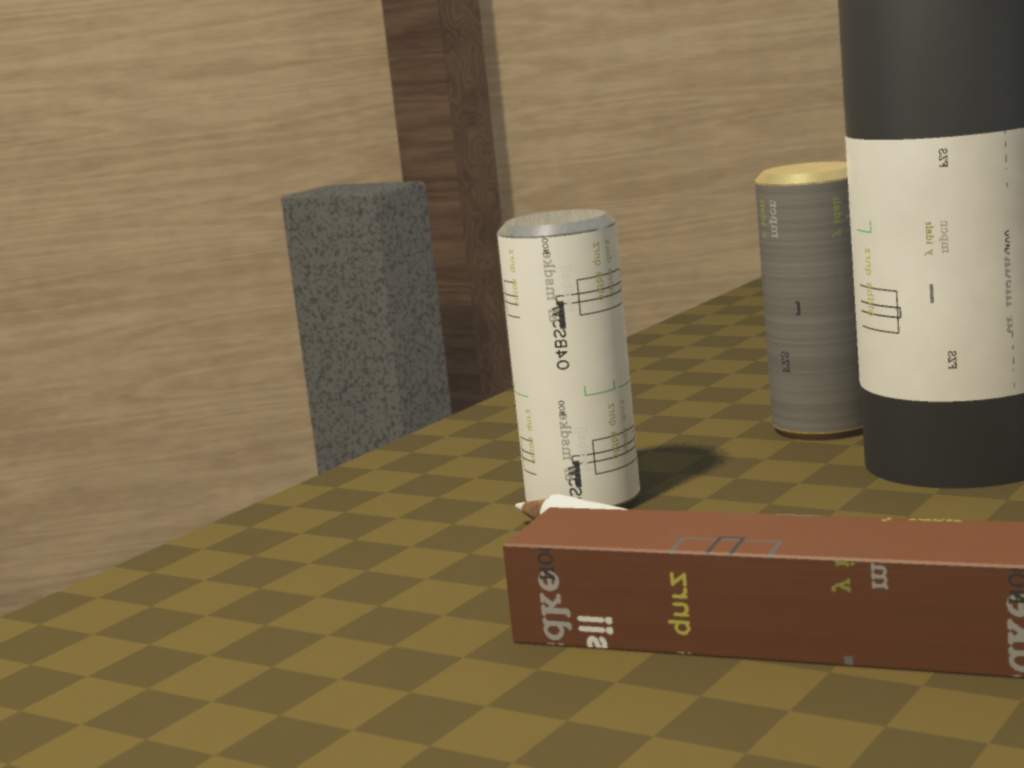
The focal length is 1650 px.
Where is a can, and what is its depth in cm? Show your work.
Pixel: (569, 356)
Opposite edges: (512, 366), (627, 355)
Size in pixels = √((627 - 512)² + (366 - 355)²) = 116 px
Physical size ≈ 5.1 cm
Distance = focal length × physical size / size in pixels = 1650 × 5.1 / 116 = 72.5 cm
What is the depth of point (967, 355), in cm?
71.4
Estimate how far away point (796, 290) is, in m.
0.810
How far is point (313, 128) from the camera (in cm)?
317.6
